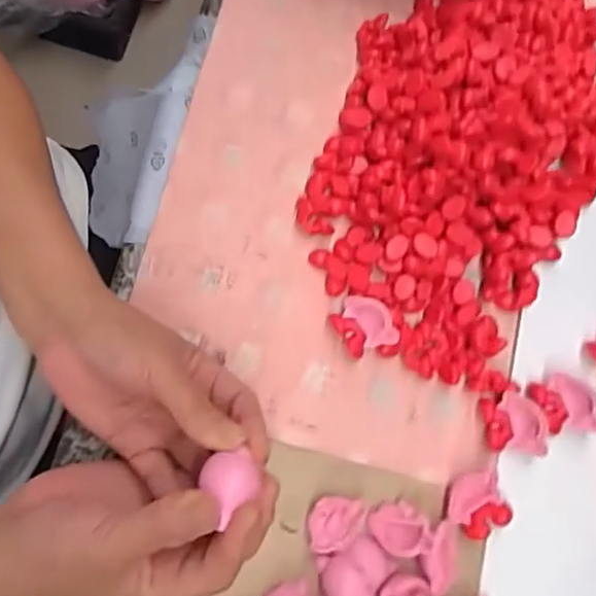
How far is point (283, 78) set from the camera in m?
0.396

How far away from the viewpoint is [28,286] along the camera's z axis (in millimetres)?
309

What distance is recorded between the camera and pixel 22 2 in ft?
3.071

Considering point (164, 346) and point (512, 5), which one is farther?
point (512, 5)

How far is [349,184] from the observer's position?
0.385 metres

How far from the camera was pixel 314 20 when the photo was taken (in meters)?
0.417

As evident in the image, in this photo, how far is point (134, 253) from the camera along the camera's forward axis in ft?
1.199

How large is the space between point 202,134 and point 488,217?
19.6 centimetres

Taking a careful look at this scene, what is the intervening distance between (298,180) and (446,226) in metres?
0.100

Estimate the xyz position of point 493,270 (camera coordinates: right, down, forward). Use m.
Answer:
(0.123, -0.021, 0.396)

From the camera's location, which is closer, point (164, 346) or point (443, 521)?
point (164, 346)

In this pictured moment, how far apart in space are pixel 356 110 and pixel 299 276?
0.391ft

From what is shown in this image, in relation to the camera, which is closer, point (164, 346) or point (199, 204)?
point (164, 346)

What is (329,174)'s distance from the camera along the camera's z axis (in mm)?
382

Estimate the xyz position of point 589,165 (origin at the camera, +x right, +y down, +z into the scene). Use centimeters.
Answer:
(19.1, -9.1, 40.7)

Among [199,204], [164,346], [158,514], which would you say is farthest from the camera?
[199,204]

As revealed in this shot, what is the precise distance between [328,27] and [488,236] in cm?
18.8

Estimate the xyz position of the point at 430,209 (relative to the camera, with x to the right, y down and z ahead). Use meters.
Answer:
(0.085, -0.060, 0.388)

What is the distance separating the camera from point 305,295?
1.253 ft

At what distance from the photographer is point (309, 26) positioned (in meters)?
0.415

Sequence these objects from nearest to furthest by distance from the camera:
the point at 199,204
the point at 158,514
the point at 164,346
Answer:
the point at 158,514 < the point at 164,346 < the point at 199,204

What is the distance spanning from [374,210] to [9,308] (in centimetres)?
22.8

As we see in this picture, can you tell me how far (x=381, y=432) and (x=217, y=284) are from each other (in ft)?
0.451
